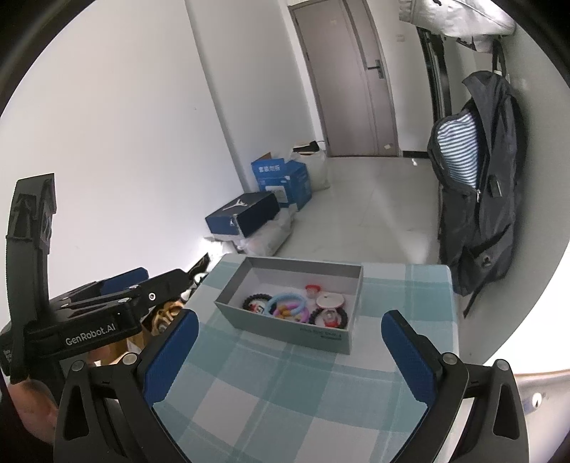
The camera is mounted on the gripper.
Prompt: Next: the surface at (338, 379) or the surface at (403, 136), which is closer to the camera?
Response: the surface at (338, 379)

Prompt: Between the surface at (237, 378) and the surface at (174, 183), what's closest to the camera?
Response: the surface at (237, 378)

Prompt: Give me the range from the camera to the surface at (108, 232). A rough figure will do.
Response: 28 in

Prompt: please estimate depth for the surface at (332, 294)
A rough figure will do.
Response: 12 in

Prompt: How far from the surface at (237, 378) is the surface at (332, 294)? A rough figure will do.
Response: 7 in

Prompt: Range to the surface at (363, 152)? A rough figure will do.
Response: 88 in

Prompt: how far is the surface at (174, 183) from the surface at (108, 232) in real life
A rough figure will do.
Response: 17 in

